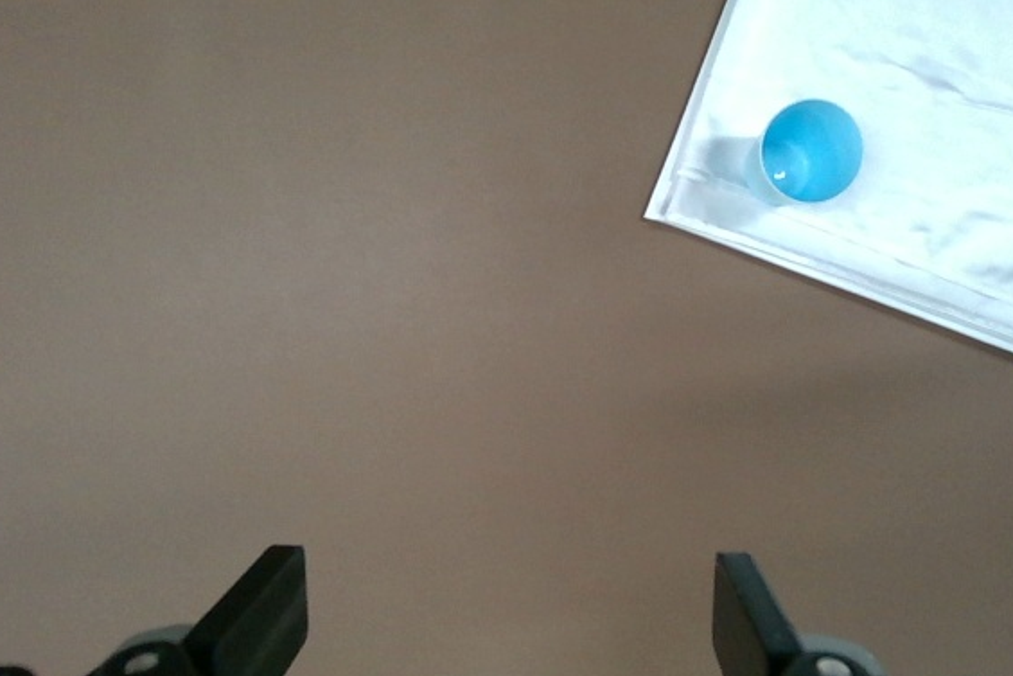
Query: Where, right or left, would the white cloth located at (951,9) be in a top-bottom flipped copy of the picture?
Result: right
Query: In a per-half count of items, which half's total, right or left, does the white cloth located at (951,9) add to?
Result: right
